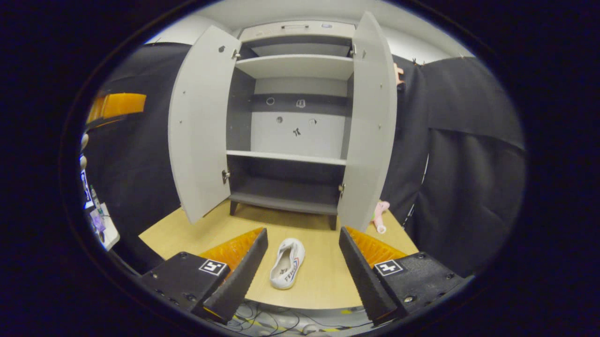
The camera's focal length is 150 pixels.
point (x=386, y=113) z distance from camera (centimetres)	22
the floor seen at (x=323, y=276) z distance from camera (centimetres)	35
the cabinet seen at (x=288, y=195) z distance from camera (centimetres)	64
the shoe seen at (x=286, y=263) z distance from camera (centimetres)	37
